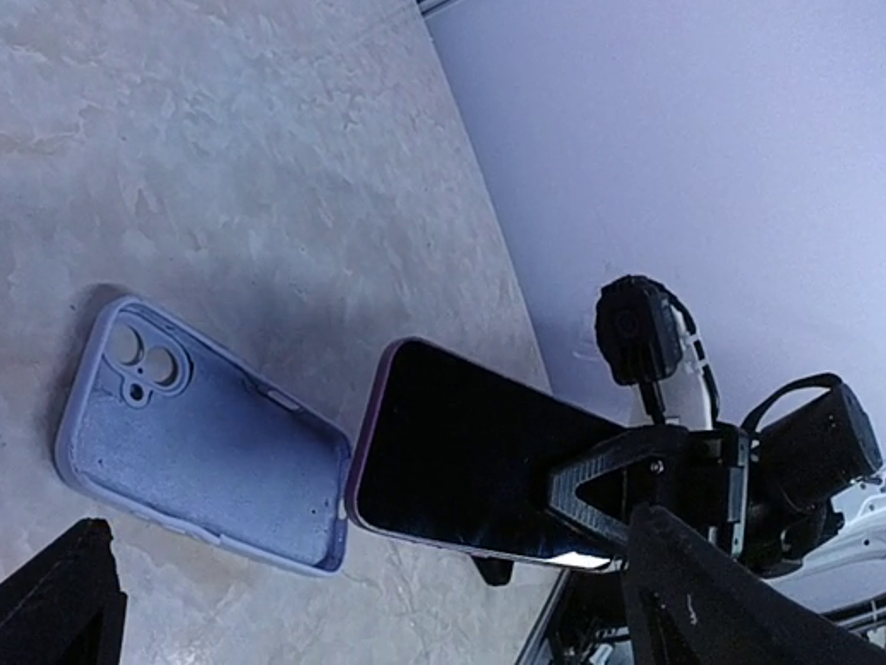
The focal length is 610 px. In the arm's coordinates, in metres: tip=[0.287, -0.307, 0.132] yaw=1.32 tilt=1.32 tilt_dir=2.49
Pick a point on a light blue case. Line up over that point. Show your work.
Light blue case: pixel (177, 434)
Where the gripper would land: (32, 564)
Offset right in the picture ~ 0.049 m
Offset up in the picture ~ 0.061 m
Picture right, in the arm's axes = (cos(yaw), sin(yaw)) = (cos(1.32), sin(1.32)) = (0.248, 0.969)
Picture up, in the arm's axes = (-sin(yaw), cos(yaw)) = (-0.969, 0.248)
Move = offset right * picture right + offset up * picture up = 0.049 * (0.248, 0.969) + 0.061 * (-0.969, 0.248) = (-0.047, 0.063) m
Goal = tip + move = (0.287, -0.307) + (-0.047, 0.063) = (0.240, -0.244) m
Length of the move = sqrt((-0.047)**2 + 0.063**2) = 0.079 m
Already lined up (within 0.02 m)? 0.079 >= 0.02, so no
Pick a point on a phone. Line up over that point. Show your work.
Phone: pixel (461, 443)
Where the gripper would land: (32, 564)
Offset right in the picture ~ 0.108 m
Offset up in the picture ~ 0.057 m
Picture right, in the arm's axes = (cos(yaw), sin(yaw)) = (cos(1.32), sin(1.32)) = (0.248, 0.969)
Picture up, in the arm's axes = (-sin(yaw), cos(yaw)) = (-0.969, 0.248)
Move = offset right * picture right + offset up * picture up = 0.108 * (0.248, 0.969) + 0.057 * (-0.969, 0.248) = (-0.028, 0.119) m
Goal = tip + move = (0.287, -0.307) + (-0.028, 0.119) = (0.259, -0.188) m
Length of the move = sqrt((-0.028)**2 + 0.119**2) = 0.122 m
Already lined up (within 0.02 m)? 0.122 >= 0.02, so no
